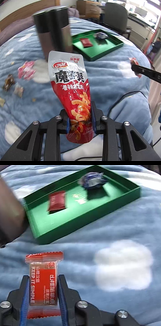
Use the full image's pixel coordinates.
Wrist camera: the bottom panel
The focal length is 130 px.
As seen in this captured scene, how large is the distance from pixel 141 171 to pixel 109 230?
318mm

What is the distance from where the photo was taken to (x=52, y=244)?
28.3 cm

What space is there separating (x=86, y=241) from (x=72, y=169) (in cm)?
39.2

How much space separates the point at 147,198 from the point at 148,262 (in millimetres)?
182

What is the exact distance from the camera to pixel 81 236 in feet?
0.93

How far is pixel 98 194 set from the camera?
37.3cm

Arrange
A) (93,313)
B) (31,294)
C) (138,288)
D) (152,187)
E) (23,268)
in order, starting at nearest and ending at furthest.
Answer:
1. (93,313)
2. (31,294)
3. (138,288)
4. (23,268)
5. (152,187)

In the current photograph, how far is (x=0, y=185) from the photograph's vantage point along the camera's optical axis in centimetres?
25.4

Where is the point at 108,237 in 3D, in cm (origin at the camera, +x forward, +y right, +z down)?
(26.8, 5.6, -1.5)

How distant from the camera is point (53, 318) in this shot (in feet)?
0.61

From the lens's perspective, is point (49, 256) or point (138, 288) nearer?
point (49, 256)

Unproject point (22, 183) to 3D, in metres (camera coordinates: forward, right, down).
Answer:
(0.541, -0.258, -0.297)

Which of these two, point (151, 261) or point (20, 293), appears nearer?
point (20, 293)

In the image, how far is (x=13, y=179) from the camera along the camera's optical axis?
631 mm

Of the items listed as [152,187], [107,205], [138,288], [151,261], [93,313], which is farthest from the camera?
[152,187]

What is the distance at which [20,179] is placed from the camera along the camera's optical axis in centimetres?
60.2

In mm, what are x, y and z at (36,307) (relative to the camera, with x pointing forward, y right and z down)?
(101, -34, 53)

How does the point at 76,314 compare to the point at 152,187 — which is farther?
the point at 152,187

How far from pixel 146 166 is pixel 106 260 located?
1.66 meters

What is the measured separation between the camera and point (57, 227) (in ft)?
0.91

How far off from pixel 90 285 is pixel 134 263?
8.7cm

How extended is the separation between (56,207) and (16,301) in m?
0.32

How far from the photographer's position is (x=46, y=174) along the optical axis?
537mm
